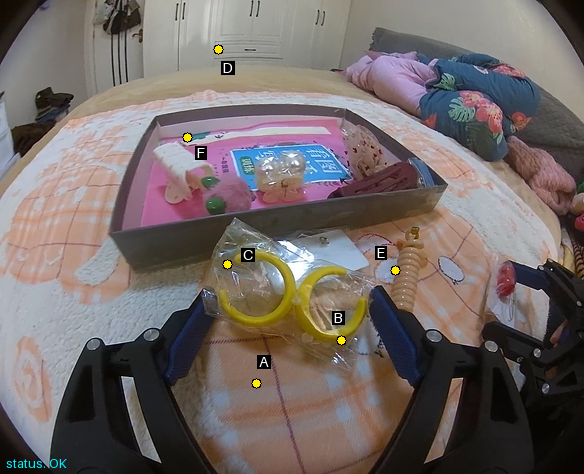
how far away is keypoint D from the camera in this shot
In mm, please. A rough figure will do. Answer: approximately 1713 millimeters
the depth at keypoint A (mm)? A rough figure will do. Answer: approximately 90 millimeters
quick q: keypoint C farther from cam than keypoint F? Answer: no
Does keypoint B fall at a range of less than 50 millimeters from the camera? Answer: no
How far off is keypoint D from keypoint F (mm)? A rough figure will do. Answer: approximately 2411 millimeters
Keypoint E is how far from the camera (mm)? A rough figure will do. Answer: approximately 148 millimeters
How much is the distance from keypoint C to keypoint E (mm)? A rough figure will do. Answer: approximately 115 millimeters
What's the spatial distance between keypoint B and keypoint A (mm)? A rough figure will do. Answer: approximately 46 millimeters
